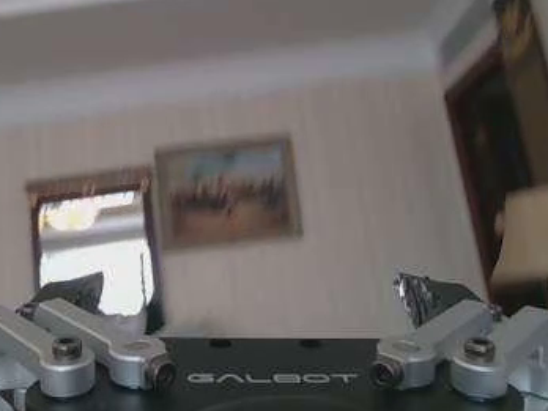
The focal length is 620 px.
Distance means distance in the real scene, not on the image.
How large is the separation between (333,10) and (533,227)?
1.613 m

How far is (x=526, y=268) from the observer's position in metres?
2.248

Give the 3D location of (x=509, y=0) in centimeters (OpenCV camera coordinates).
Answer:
(103.5, -90.4, 272.0)

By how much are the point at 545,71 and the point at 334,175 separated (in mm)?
1394

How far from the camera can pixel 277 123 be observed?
3712 mm

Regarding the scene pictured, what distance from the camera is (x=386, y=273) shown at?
358.5 centimetres

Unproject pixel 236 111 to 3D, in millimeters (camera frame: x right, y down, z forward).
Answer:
(-227, -576, 3711)

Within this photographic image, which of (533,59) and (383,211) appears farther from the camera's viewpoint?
(383,211)

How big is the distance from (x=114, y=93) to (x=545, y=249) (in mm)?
2550

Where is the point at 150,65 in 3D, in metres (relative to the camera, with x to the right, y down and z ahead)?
(-0.740, -0.840, 3.591)

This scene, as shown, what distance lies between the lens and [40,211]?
3.498 meters

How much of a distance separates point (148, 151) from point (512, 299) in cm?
216.9

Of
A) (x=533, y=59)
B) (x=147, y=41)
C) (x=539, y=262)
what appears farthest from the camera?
(x=147, y=41)

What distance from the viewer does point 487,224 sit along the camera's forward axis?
3.564 m

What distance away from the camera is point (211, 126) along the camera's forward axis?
3.686 meters

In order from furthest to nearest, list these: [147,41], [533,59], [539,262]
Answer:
[147,41]
[533,59]
[539,262]

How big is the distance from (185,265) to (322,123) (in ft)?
3.834

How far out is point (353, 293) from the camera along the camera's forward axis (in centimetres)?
358.9

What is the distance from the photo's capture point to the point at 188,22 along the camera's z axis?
3.116 meters

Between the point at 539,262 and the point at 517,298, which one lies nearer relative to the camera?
the point at 539,262

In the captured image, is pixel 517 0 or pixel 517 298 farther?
pixel 517 298

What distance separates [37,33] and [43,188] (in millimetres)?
962

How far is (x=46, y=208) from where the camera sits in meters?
3.503
